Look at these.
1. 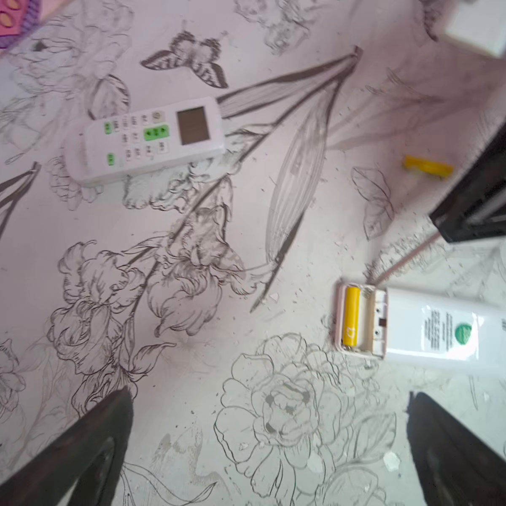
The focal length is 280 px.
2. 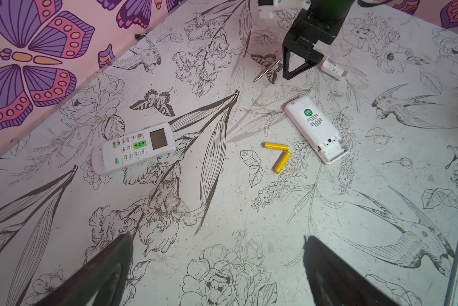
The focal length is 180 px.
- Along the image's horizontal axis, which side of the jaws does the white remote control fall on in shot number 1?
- Left
